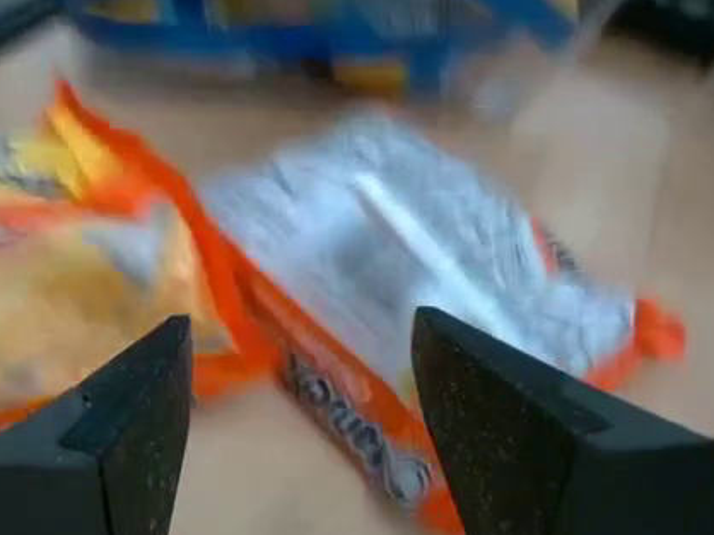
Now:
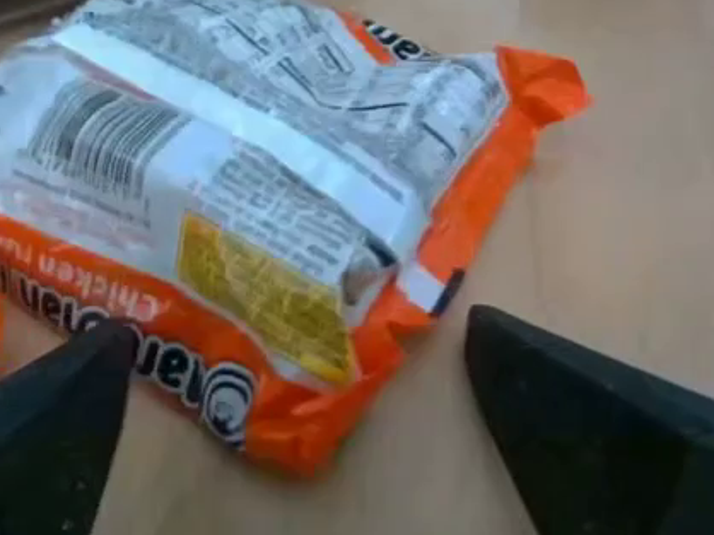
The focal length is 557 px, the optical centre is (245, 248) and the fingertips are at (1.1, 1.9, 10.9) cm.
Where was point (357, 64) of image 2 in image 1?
[537, 271]
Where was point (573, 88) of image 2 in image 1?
[677, 344]
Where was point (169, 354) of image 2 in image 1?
[366, 429]
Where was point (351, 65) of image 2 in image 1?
[532, 271]
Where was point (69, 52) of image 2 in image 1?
[360, 194]
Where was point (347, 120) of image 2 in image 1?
[531, 319]
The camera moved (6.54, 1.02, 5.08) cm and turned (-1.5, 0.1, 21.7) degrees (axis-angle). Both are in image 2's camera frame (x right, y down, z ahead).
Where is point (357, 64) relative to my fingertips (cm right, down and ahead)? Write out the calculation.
Match in image 1: (537, 271)
Lens distortion: small
Without the rotation = (537, 271) rotated by (1.5, -0.1, -21.7) degrees = (521, 147)
Shift in x = 521 - 357 = 164 px
Pixels from centre = 521 - 245 = 276 px
Depth = (focal length × move right - pixels from centre × move ahead) / shift = (557 × 6.54 - 276 × 5.08) / 164 = (3642.78 - 1402.08) / 164 = 2240.7 / 164 = 13.7 cm
Right of the camera = (x - centre x) × depth / focal length = (357 - 245) × 13.7 / 557 = 2.8 cm
Down from the camera = (y - centre y) × depth / focal length = (64 - 248) × 13.7 / 557 = -4.5 cm
From the fingertips = (right, down, depth) - fingertips = (2.8, -4.5, 13.7) - (1.1, 1.9, 10.9) = (1.7, -6.4, 2.8) cm
Would closing now pinch that exact spot? no
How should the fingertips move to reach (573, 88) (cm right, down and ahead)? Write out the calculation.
Match in image 1: (677, 344)
Lens distortion: small
Without the rotation = (677, 344) rotated by (1.5, -0.1, -21.7) degrees = (677, 164)
Shift in x = 677 - 573 = 104 px
Pixels from centre = 677 - 245 = 432 px
Depth = (focal length × move right - pixels from centre × move ahead) / shift = (557 × 6.54 - 432 × 5.08) / 104 = (3642.78 - 2194.56) / 104 = 1448.22 / 104 = 13.9 cm
Right of the camera ≈ 8.3 cm
Down from the camera ≈ -4.1 cm
From the fingertips = (right, down, depth) - fingertips = (8.3, -4.1, 13.9) - (1.1, 1.9, 10.9) = (7.2, -6.0, 3.0) cm
Would closing now pinch that exact spot? no
